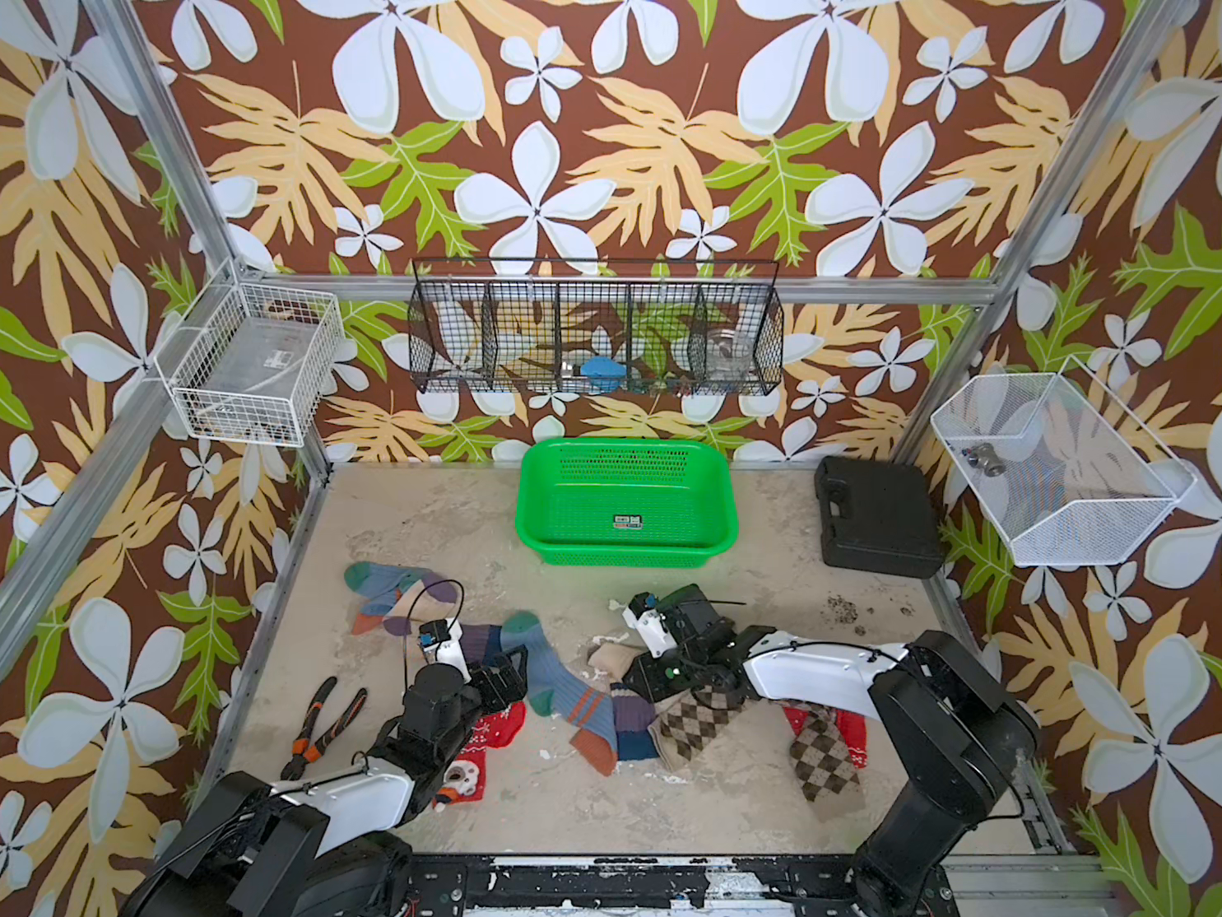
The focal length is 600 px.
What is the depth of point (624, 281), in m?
0.924
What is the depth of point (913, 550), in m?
1.037
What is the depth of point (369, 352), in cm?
106.5
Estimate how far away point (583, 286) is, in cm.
93.1
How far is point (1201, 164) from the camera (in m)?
0.653
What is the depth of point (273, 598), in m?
1.083
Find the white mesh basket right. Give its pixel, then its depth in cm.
(1063, 471), 83.2 cm
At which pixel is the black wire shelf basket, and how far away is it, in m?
(565, 325), 0.990 m
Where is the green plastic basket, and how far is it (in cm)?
(596, 502), 116.7 cm
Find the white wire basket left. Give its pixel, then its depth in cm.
(248, 365), 86.2 cm
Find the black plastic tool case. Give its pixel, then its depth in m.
(878, 515), 1.096 m
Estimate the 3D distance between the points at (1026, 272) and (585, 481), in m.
0.778
